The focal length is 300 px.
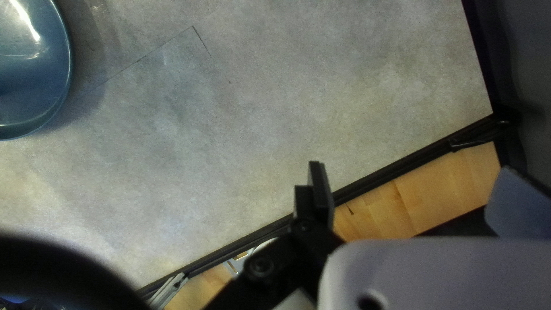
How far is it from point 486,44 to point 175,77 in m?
0.403

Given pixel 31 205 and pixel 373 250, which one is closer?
pixel 373 250

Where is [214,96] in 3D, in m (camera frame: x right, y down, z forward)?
(-0.076, -0.074, 0.405)

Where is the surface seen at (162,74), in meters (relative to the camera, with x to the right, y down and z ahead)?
(-0.141, -0.101, 0.392)

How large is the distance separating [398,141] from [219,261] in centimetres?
33.8

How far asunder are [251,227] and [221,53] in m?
0.268

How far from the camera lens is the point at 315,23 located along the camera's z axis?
376mm

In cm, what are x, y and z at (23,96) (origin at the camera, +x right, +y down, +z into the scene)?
(-32.3, -7.2, 39.5)

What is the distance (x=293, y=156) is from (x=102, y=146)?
0.270 meters

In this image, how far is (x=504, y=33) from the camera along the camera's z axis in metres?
0.368

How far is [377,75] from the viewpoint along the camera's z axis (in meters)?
0.403

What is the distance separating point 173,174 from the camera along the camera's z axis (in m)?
0.446

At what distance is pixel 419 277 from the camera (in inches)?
2.65

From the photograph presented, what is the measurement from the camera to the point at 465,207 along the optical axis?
49.3cm

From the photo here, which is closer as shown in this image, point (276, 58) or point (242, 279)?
point (242, 279)

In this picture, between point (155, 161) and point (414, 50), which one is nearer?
point (414, 50)

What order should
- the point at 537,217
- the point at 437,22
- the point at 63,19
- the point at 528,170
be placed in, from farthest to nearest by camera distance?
1. the point at 528,170
2. the point at 437,22
3. the point at 63,19
4. the point at 537,217

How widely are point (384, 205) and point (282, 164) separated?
0.600ft

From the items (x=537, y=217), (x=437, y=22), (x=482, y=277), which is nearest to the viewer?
(x=482, y=277)

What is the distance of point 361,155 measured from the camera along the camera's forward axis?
0.446m

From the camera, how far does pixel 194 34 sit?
0.375m

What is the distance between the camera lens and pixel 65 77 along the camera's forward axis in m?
0.388

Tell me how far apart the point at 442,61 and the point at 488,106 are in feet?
0.323
